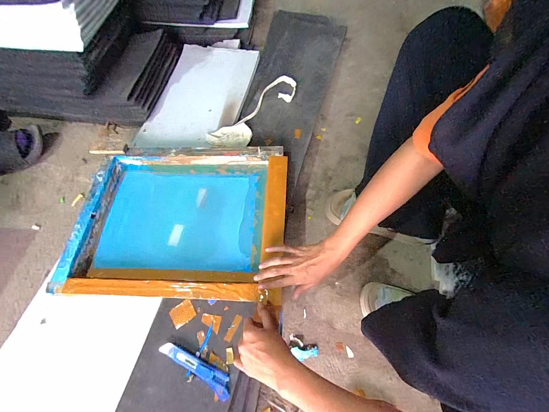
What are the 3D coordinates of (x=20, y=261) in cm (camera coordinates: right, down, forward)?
(-63.4, 13.9, 59.7)

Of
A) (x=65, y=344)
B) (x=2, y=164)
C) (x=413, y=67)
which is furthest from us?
(x=2, y=164)

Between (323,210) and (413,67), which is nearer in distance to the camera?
(413,67)

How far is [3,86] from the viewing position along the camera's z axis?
67.2cm

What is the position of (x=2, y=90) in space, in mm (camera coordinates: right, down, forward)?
(-780, -332, 687)

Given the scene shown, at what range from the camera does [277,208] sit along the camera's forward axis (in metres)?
0.527

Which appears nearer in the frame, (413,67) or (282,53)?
(413,67)

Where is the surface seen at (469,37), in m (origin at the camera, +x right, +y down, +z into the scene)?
(0.321, -0.276, 0.393)

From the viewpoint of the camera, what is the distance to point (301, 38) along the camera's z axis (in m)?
0.858

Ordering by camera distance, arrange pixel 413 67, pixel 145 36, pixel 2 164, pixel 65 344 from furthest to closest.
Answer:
pixel 145 36, pixel 2 164, pixel 65 344, pixel 413 67

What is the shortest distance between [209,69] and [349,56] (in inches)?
20.49

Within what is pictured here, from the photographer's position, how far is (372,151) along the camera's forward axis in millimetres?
539

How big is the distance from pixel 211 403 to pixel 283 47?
99.3 centimetres

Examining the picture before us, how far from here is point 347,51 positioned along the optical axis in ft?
2.991

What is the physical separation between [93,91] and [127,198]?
0.319 metres

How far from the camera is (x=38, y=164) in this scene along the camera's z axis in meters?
0.704

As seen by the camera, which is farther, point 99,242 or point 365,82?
point 365,82

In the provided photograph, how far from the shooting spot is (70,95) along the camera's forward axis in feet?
2.140

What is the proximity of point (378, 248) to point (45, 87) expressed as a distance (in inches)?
37.82

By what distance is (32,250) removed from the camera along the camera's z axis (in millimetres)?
609

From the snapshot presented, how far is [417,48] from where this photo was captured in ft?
1.300

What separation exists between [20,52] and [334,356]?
1.030 m

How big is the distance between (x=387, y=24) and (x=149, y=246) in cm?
149.5
